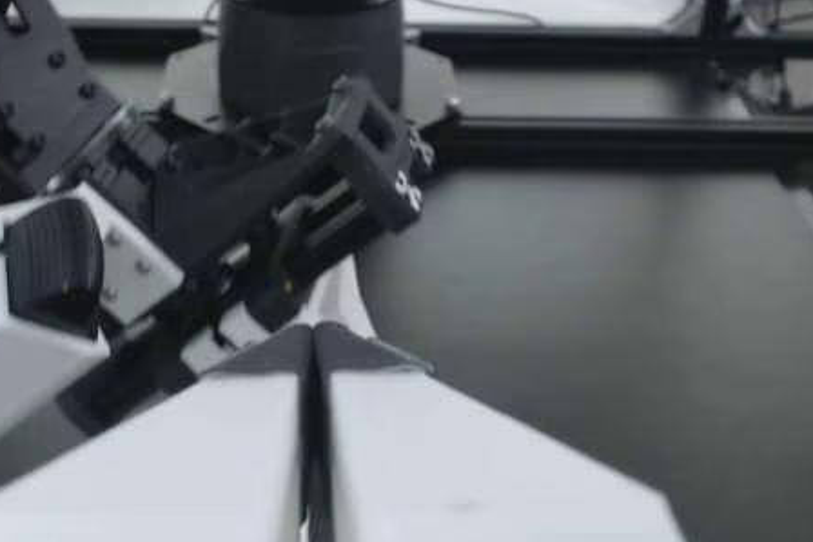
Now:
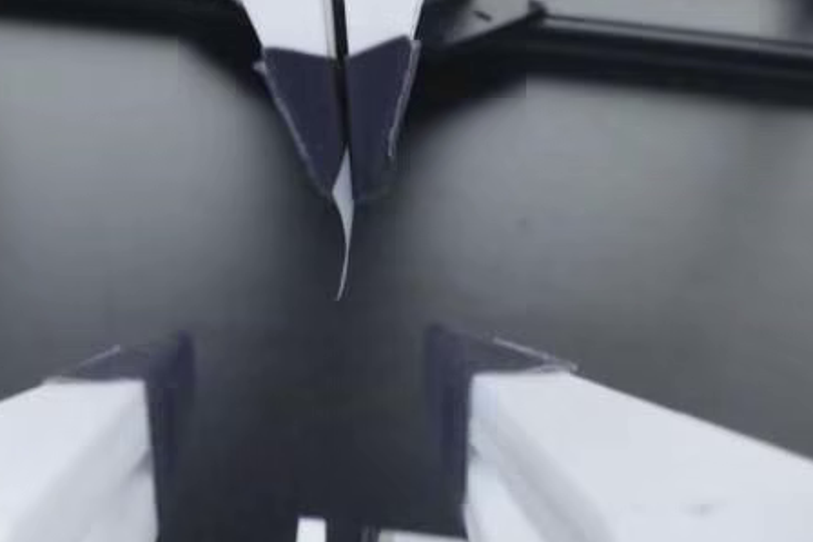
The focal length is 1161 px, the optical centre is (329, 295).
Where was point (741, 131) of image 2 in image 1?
[635, 194]
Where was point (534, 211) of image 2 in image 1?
[466, 270]
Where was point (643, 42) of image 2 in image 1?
[547, 131]
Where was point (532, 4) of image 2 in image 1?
[448, 109]
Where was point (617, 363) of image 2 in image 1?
[542, 377]
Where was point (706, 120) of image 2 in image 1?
[605, 188]
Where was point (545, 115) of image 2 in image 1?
[470, 196]
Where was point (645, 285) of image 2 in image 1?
[561, 318]
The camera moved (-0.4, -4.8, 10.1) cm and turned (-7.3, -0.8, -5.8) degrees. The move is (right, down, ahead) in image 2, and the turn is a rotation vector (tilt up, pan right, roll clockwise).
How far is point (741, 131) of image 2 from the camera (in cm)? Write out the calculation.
In image 1: (635, 194)
Lens distortion: small
Without the rotation = (635, 194) rotated by (7.3, 0.8, 5.8) degrees = (674, 75)
Parallax in x = 674 − 741 = -67 px
Pixels from centre = 674 − 329 = 345 px
Depth = (focal length × move right − pixels from centre × move ahead) ÷ parallax = (1161 × (-0.4) − 345 × 10.1) ÷ (-67) = (-464.4 − 3484.5) ÷ (-67) = -3948.9 ÷ (-67) = 58.9 cm
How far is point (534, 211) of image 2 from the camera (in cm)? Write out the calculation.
In image 1: (466, 270)
Lens distortion: small
Without the rotation = (466, 270) rotated by (7.3, 0.8, 5.8) degrees = (493, 136)
Parallax in y = 136 − 211 = -75 px
Pixels from centre = 136 − 295 = -159 px
Depth = (focal length × move down − pixels from centre × move ahead) ÷ parallax = (1161 × (-4.8) − (-159) × 10.1) ÷ (-75) = (-5572.8 − (-1605.9)) ÷ (-75) = -3966.9 ÷ (-75) = 52.9 cm
